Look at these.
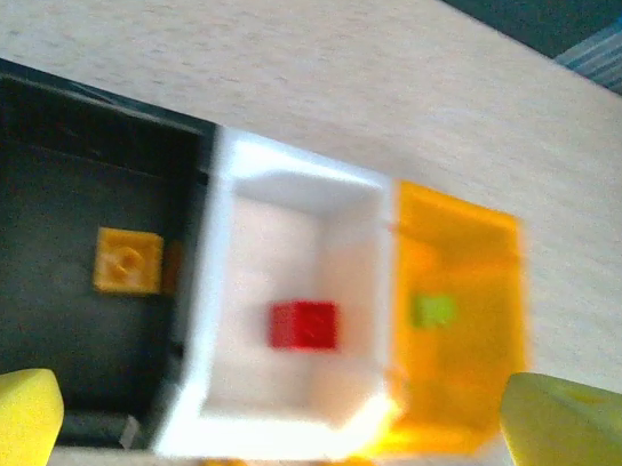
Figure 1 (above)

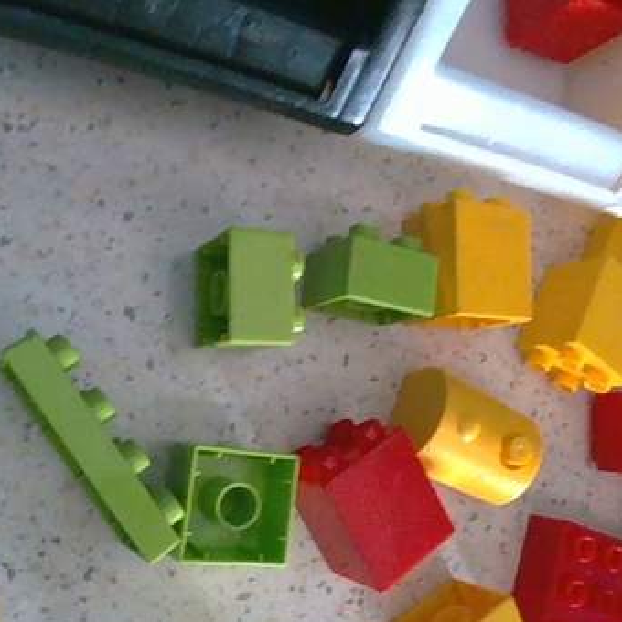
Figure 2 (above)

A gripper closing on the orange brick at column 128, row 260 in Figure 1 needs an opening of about 0.035 m.
